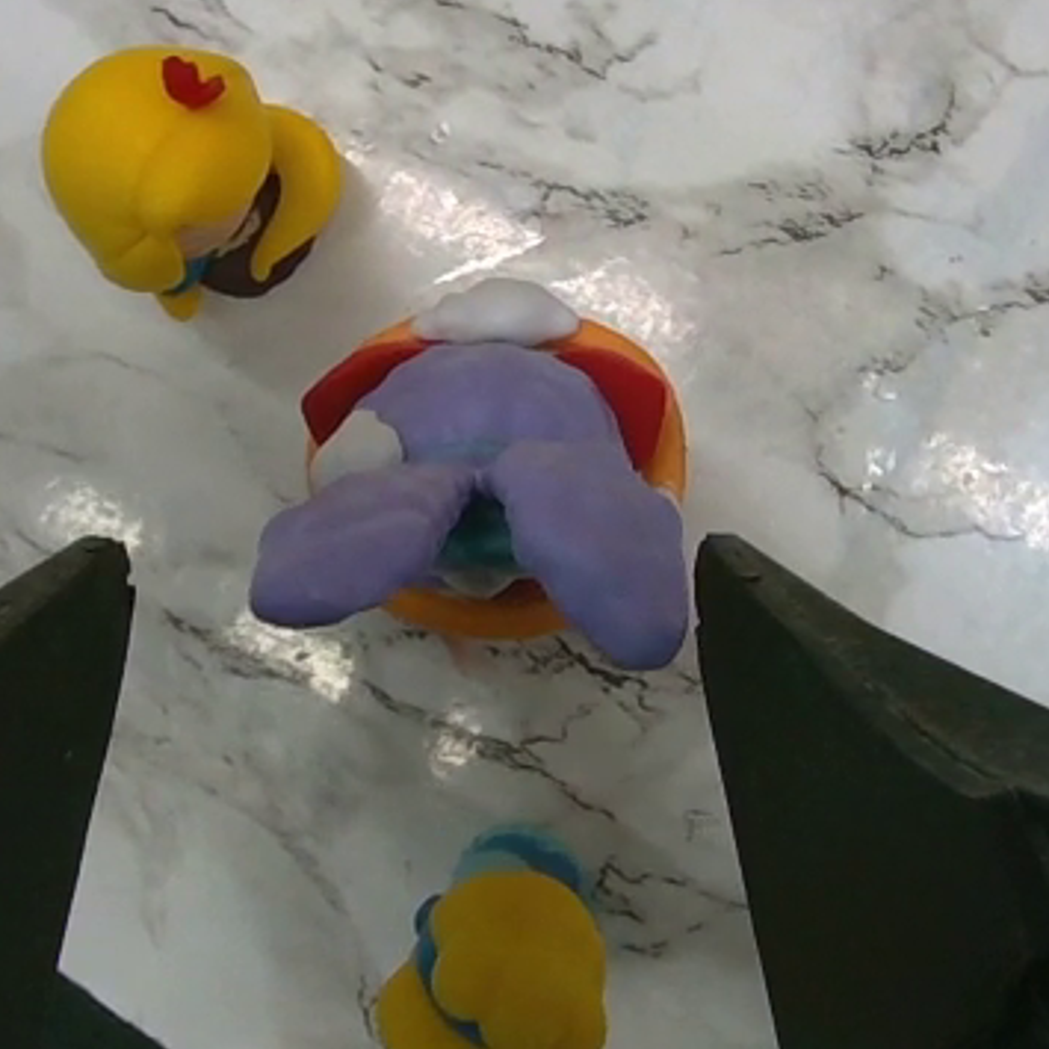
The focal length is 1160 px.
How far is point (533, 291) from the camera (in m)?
0.156
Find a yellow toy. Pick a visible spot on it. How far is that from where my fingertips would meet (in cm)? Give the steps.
Where the fingertips would meet: at (406, 570), depth: about 14.9 cm
Yellow toy: at (193, 187), depth: about 16.2 cm
Ahead = object depth - fingertip depth = 16.2 - 14.9 = 1.3 cm
Right of the fingertips: about -3.0 cm
Down from the fingertips: about -5.2 cm
Straight-line distance = sqrt(ahead^2 + right^2 + down^2) = sqrt(1.3^2 + (-3.0)^2 + (-5.2)^2) = 6.1 cm
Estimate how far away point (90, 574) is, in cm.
13.5
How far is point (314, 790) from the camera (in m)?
0.206
